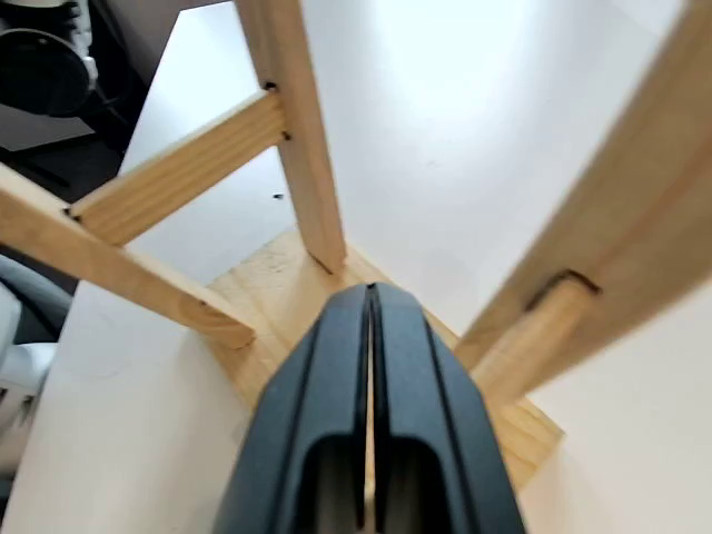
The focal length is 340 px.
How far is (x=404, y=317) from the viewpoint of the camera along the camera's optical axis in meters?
0.08

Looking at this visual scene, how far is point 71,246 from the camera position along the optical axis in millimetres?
137

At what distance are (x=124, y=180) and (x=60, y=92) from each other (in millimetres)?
156

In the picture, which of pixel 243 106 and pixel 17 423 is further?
pixel 17 423

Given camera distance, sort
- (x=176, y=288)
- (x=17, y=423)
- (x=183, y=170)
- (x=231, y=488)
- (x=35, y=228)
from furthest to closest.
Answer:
(x=17, y=423) → (x=176, y=288) → (x=183, y=170) → (x=35, y=228) → (x=231, y=488)

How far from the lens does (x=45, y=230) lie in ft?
0.42

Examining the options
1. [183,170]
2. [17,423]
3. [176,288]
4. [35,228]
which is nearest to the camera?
[35,228]

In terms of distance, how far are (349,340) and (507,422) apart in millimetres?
184

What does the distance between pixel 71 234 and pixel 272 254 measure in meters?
0.17

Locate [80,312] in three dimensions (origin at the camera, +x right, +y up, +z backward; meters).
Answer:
(-0.252, -0.027, -0.301)

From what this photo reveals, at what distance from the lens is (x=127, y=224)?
0.15 meters

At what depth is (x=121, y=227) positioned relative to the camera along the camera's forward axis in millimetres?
148

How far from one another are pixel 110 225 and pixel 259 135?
0.08 m

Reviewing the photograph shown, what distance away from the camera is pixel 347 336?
7.1 cm

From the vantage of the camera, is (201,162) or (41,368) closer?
(201,162)

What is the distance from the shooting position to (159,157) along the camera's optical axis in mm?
146

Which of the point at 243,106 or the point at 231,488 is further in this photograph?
the point at 243,106

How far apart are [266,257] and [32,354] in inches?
7.60

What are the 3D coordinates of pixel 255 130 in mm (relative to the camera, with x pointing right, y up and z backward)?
(-52, 73, -164)

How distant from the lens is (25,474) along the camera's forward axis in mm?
235

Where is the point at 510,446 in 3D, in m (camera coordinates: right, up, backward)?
(0.088, -0.099, -0.203)

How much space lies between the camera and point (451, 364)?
6.7 centimetres

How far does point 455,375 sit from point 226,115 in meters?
0.15
